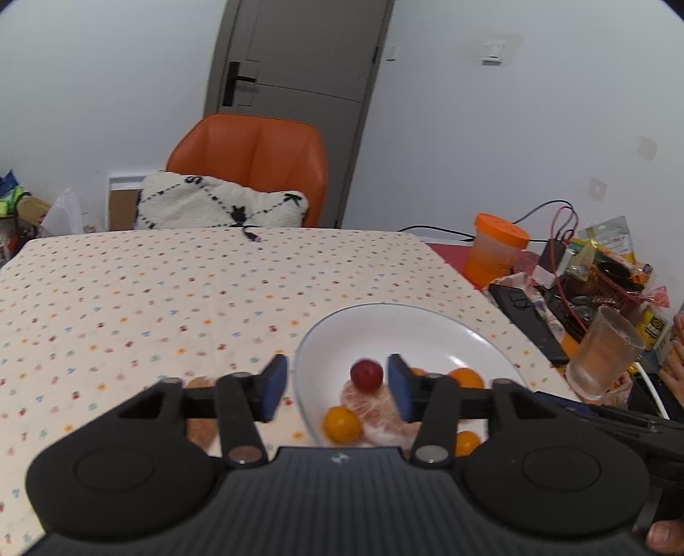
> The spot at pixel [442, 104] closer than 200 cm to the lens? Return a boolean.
True
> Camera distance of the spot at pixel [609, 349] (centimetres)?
Approximately 26.3 cm
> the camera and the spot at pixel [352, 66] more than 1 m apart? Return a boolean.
True
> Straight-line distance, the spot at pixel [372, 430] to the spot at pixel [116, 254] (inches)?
Approximately 14.8 in
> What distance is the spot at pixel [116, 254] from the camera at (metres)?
Approximately 0.343 m
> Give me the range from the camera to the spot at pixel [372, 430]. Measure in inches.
Approximately 7.5 in
